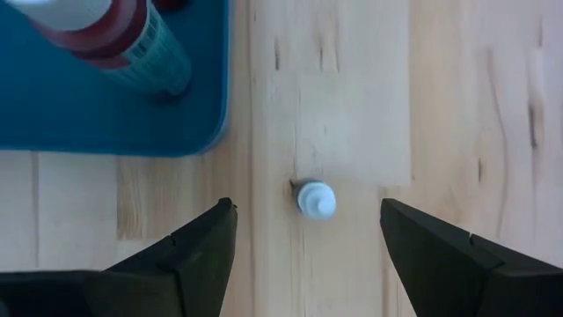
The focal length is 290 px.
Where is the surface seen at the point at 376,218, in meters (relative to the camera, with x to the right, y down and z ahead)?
(0.057, 0.036, 0.173)

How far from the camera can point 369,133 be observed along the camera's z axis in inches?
6.84

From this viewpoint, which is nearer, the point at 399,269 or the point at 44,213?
the point at 399,269

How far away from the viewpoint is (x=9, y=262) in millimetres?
160

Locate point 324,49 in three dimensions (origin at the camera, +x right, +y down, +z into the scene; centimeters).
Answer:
(2.5, -6.7, 17.3)

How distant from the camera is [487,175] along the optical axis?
178 millimetres

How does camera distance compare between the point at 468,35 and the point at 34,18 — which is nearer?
the point at 34,18

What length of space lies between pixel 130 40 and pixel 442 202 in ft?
0.602

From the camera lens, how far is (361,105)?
174 mm

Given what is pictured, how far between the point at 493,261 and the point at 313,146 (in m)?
0.119

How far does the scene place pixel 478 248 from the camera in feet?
0.217

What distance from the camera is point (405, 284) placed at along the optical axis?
89 mm

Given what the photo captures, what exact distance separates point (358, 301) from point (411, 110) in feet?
0.398

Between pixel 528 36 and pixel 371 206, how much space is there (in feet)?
0.489

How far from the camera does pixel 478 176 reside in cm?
17.8

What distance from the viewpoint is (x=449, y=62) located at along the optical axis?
17.7cm

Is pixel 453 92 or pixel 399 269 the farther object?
pixel 453 92

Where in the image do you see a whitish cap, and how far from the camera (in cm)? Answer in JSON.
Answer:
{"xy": [314, 198], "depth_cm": 13.1}
